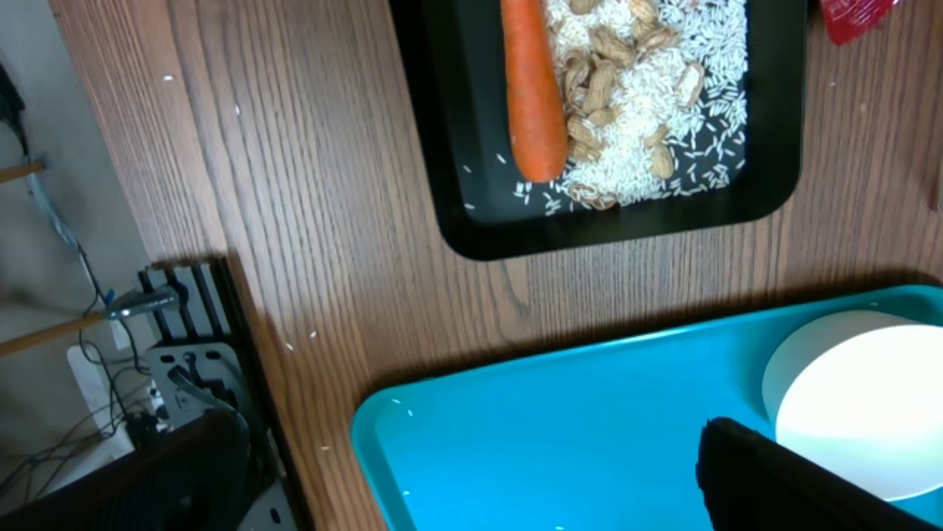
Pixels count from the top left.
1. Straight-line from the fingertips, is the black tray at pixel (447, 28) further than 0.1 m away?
Yes.
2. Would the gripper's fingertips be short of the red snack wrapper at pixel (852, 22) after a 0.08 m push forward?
Yes.
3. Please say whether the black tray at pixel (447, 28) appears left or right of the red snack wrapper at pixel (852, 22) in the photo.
Left.
